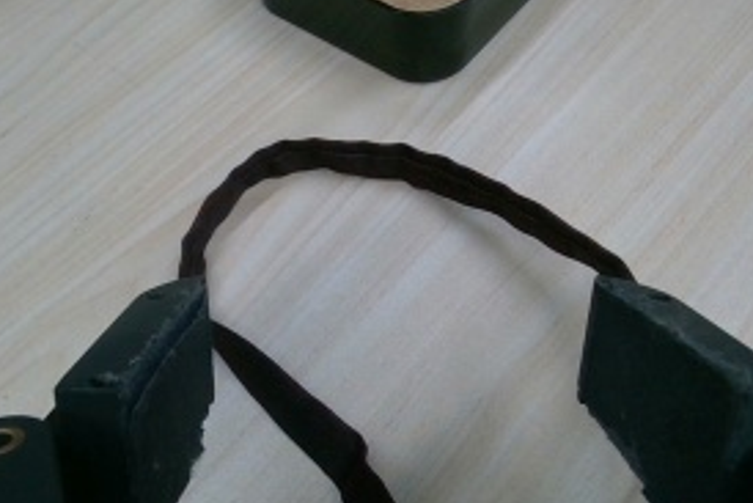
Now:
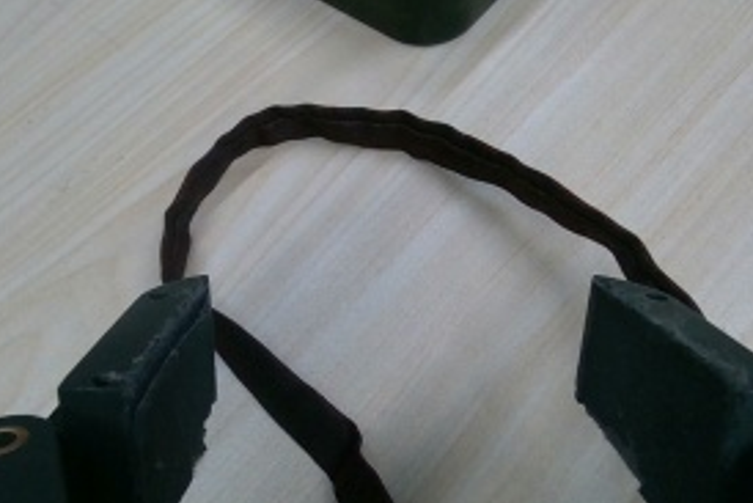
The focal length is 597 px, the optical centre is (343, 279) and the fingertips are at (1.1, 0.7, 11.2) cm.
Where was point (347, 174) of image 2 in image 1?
[352, 203]
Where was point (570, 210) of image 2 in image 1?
[559, 234]
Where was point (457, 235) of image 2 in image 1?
[455, 258]
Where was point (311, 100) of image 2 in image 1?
[318, 134]
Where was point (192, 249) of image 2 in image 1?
[207, 273]
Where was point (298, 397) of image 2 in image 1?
[307, 411]
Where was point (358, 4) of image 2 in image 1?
[361, 45]
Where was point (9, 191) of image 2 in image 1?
[36, 219]
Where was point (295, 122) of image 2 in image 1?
[303, 154]
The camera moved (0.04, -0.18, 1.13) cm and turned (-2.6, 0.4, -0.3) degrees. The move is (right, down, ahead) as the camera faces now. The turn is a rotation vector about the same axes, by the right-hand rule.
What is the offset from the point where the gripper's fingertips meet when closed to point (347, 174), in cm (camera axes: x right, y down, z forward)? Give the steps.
In image 1: (352, 203)
Lens distortion: small
Without the rotation = (352, 203) rotated by (2.6, -0.4, 0.3) degrees = (348, 175)
Disparity in x = 348 − 347 = 1 px, too small to triangulate
Estimated depth ≈ 18.0 cm
Right of the camera = (x − centre x) × depth ÷ focal length = (347 − 343) × 18.0 ÷ 597 = 0.1 cm
Down from the camera = (y − centre y) × depth ÷ focal length = (174 − 279) × 18.0 ÷ 597 = -3.2 cm
From the fingertips = (right, down, depth) − fingertips = (0.1, -3.2, 18.0) − (1.1, 0.7, 11.2) = (-1.0, -3.9, 6.8) cm
Between the fingers? no
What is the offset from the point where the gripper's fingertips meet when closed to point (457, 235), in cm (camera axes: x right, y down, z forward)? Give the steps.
In image 1: (455, 258)
Lens distortion: small
Without the rotation = (455, 258) rotated by (2.6, -0.4, 0.3) degrees = (451, 231)
Disparity in x = 451 − 457 = -6 px, too small to triangulate
Estimated depth ≈ 16.8 cm
Right of the camera = (x − centre x) × depth ÷ focal length = (457 − 343) × 16.8 ÷ 597 = 3.2 cm
Down from the camera = (y − centre y) × depth ÷ focal length = (235 − 279) × 16.8 ÷ 597 = -1.2 cm
From the fingertips = (right, down, depth) − fingertips = (3.2, -1.2, 16.8) − (1.1, 0.7, 11.2) = (2.1, -1.9, 5.6) cm
Between the fingers? no
